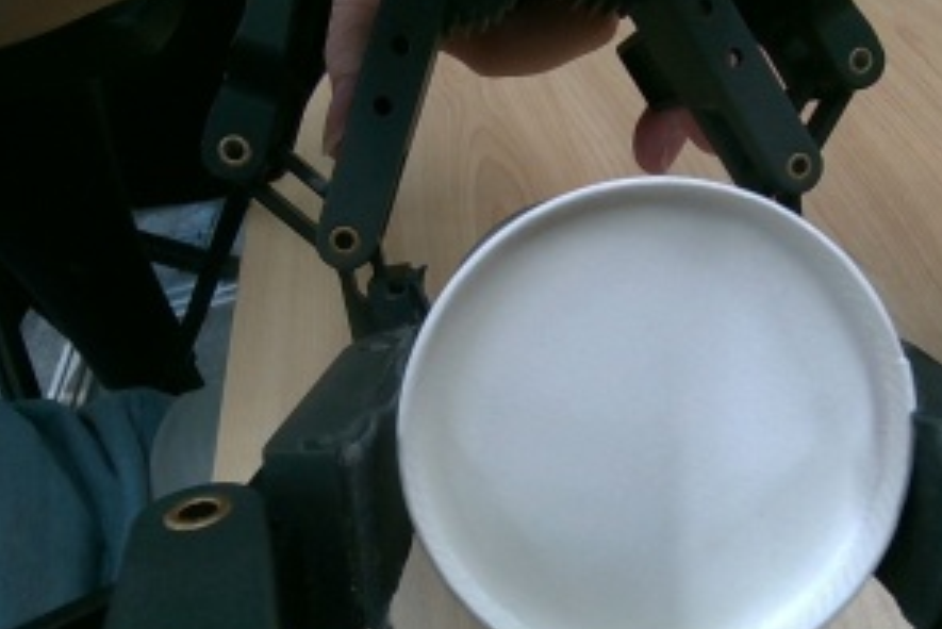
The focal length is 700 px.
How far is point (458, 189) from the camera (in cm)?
33.4
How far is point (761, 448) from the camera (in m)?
0.08
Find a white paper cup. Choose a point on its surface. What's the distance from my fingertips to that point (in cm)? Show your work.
Where the fingertips would meet: at (621, 378), depth ≈ 11.2 cm
White paper cup: at (656, 400), depth ≈ 7.8 cm
Forward = object depth − fingertip depth = 7.8 − 11.2 = -3.4 cm
Right of the fingertips ≈ 0.1 cm
Down from the fingertips ≈ 0.1 cm
Distance = √(forward² + right² + down²) = √((-3.4)² + 0.1² + 0.1²) = 3.4 cm
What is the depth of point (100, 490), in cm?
26.6
